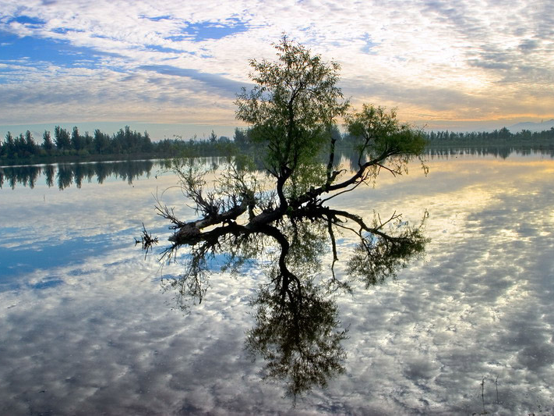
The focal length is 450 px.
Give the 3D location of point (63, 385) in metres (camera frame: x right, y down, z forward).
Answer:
(-3.93, 3.27, 8.17)

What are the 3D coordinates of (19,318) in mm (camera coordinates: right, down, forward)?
(-6852, 2946, 11814)

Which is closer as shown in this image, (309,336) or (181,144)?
(309,336)

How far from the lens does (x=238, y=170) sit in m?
27.1

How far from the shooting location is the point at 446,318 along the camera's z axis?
10748 millimetres

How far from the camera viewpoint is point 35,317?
1190 cm

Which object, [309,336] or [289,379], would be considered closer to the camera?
[289,379]

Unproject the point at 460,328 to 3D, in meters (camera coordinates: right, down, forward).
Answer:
(4.09, 2.70, 10.10)

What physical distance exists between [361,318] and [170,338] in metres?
4.62

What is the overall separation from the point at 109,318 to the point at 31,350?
216cm

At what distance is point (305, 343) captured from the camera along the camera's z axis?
9631 millimetres

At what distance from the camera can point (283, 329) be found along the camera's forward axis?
34.1 ft

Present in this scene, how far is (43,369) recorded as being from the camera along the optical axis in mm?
8861

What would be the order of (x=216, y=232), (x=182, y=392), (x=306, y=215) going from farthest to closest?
1. (x=306, y=215)
2. (x=216, y=232)
3. (x=182, y=392)

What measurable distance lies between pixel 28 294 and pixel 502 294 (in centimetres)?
1403

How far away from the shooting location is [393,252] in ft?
57.6

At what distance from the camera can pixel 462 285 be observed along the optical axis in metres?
13.2

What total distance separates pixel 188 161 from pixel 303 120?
23.6 ft

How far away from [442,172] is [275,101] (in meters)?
38.2

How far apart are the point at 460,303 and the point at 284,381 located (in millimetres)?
5933

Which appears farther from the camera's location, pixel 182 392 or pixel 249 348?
pixel 249 348

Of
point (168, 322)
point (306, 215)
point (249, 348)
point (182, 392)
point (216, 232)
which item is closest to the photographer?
point (182, 392)

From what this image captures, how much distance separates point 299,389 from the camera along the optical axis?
788cm
